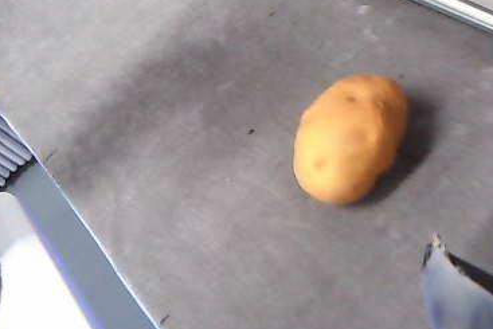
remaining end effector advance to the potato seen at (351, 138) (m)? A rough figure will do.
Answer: 0.24
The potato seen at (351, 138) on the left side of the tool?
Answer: no
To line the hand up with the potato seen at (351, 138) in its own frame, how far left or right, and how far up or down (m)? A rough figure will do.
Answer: right: 0.09 / down: 0.06
